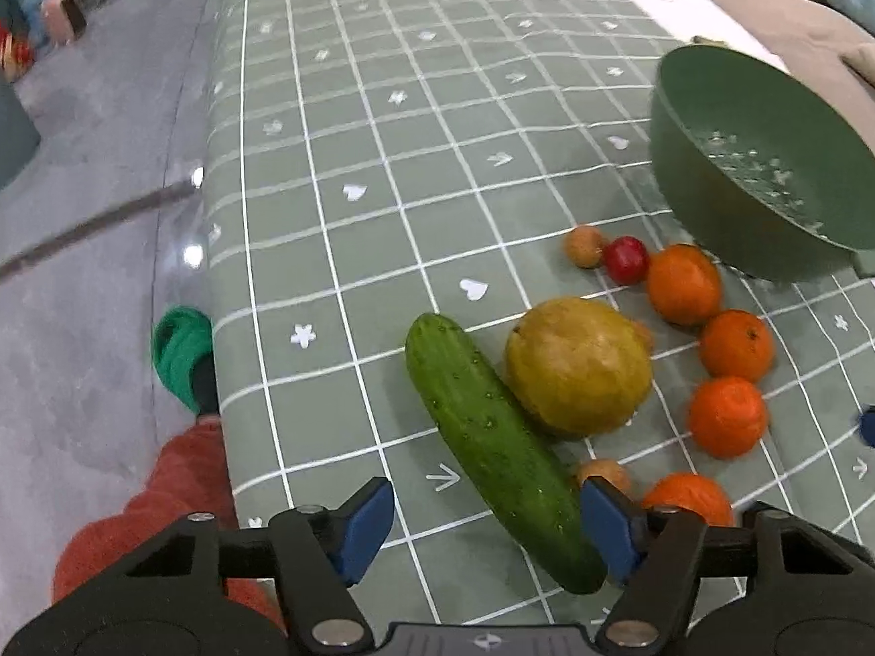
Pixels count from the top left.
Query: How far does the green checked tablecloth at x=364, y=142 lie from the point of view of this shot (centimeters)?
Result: 31.9cm or so.
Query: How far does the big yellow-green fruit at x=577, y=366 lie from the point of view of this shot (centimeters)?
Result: 20.3cm or so.
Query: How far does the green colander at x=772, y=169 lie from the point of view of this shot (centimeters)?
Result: 34.6cm or so.
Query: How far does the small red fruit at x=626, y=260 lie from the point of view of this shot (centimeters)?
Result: 27.1cm or so.
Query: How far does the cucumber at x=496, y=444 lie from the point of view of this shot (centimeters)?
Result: 21.0cm or so.
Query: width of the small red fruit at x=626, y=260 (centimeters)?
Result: Looks like 2.8cm.
